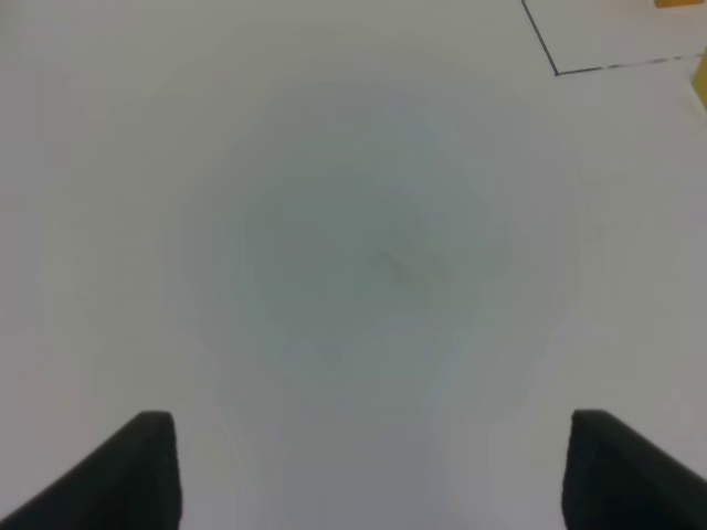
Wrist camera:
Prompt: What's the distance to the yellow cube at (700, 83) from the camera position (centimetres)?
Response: 49.0

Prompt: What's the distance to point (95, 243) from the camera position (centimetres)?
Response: 44.9

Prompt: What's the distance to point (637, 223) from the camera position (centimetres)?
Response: 43.5

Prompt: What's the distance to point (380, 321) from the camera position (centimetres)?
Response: 40.4

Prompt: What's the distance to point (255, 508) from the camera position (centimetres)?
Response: 34.6

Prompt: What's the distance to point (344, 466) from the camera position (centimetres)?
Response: 35.6

